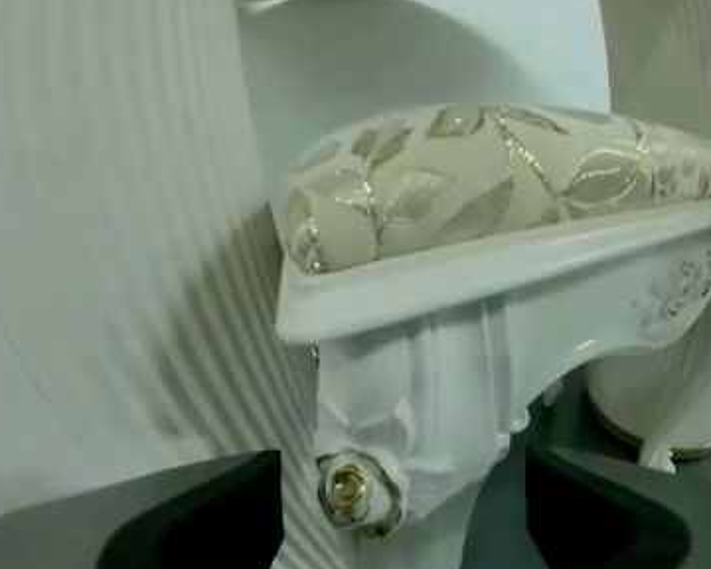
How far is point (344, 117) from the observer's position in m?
0.456

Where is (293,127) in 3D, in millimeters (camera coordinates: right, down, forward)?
(-103, -247, 454)

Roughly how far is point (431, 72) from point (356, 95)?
13.5cm

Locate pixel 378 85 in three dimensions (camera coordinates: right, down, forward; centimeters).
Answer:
(2.6, -32.2, 44.2)

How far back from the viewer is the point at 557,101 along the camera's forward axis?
0.474 metres

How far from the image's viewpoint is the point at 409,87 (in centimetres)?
44.7

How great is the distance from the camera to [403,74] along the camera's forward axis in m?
0.438

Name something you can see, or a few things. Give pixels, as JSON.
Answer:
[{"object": "stool", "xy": [514, 178]}]

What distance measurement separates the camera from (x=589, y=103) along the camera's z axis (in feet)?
1.571

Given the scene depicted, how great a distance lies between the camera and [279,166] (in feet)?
1.542

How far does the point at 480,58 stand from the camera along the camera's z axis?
0.435 metres

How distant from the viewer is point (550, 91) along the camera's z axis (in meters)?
0.465
